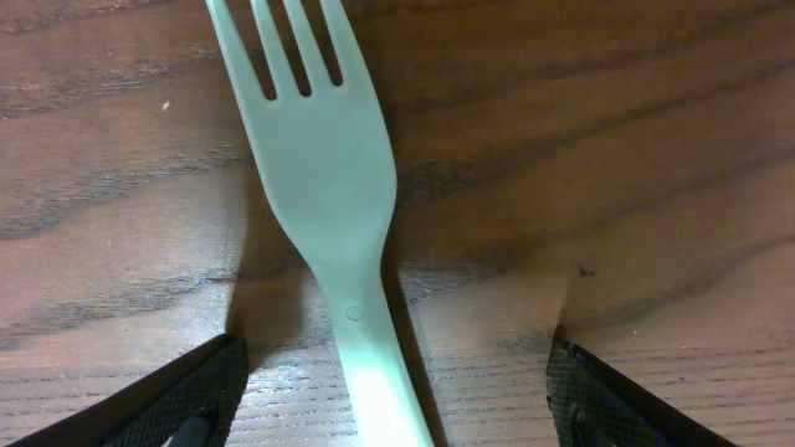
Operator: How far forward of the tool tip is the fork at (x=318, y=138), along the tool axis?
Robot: 5 mm
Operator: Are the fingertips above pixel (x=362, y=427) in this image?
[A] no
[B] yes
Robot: B
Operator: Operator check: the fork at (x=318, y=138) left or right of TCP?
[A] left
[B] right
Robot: A
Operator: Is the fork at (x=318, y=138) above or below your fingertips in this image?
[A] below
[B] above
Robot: B
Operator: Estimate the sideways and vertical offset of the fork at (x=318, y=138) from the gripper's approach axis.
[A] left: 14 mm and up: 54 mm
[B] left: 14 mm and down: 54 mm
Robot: A
